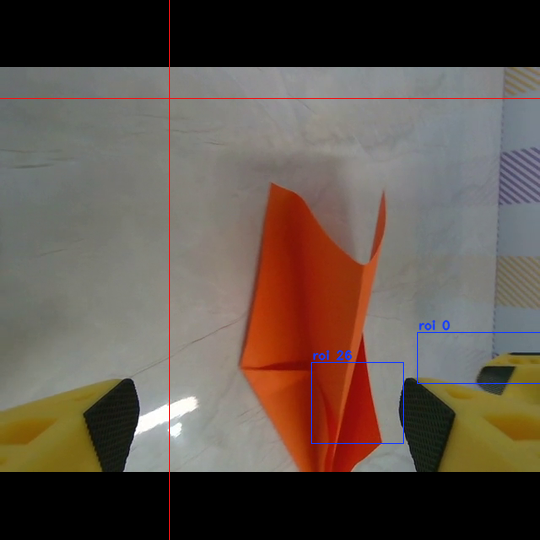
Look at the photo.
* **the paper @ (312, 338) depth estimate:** 18.6 centimeters
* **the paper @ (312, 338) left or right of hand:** right
